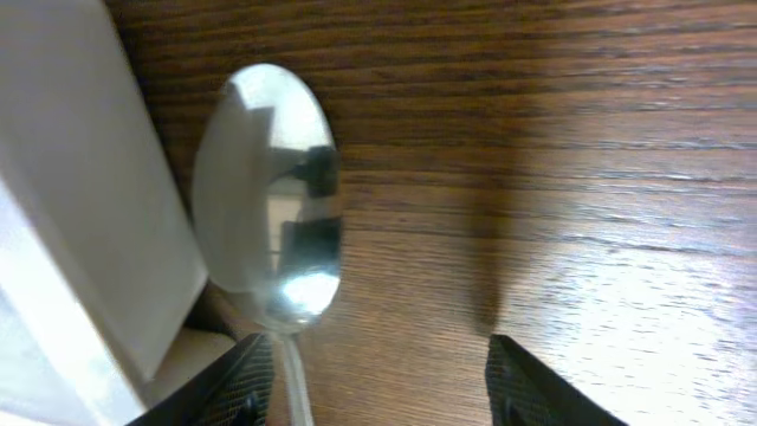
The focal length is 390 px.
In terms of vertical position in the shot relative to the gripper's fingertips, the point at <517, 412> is further down.
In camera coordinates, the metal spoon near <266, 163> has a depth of 9.2 centimetres.
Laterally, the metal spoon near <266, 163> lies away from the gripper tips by 2.6 centimetres to the left.
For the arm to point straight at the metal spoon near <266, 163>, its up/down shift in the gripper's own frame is 4.3 centimetres up.
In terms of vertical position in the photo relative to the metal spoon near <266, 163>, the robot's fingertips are further down.
